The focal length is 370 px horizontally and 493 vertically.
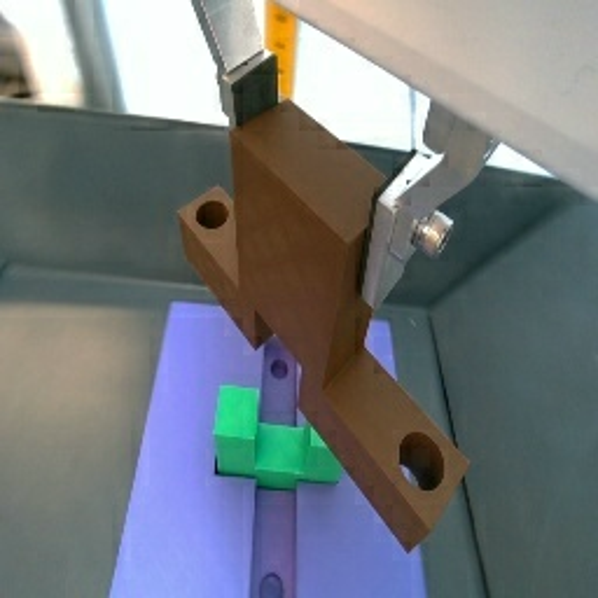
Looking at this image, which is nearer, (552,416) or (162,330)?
(552,416)

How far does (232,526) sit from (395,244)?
9.28 inches

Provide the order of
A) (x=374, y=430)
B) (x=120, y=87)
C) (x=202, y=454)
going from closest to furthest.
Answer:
(x=374, y=430)
(x=202, y=454)
(x=120, y=87)

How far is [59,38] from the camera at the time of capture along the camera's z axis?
1.219 feet

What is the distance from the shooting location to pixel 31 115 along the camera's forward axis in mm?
354

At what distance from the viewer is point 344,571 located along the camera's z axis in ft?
0.90

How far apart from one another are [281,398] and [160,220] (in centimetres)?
20.6

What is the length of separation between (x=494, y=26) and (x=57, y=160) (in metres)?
0.43

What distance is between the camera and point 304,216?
12.4 cm

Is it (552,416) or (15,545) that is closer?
(15,545)

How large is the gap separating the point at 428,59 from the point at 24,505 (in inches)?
15.81

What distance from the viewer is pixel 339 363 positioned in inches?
6.52

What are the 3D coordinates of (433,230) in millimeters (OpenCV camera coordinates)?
(41, -15, 107)

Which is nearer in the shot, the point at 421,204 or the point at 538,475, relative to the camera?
the point at 421,204

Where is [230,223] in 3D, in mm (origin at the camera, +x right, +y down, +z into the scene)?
(-37, -34, 218)

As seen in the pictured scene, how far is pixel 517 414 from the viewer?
35.3 centimetres

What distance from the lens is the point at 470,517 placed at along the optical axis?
1.165 ft

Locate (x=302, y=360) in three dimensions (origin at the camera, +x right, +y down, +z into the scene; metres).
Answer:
(0.005, 0.022, 0.168)

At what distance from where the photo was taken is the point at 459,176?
0.10m

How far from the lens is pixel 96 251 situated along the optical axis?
43.2 cm

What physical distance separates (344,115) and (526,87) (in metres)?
0.39

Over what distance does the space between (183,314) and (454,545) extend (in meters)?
0.31

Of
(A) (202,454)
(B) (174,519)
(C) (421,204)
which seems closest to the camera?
(C) (421,204)
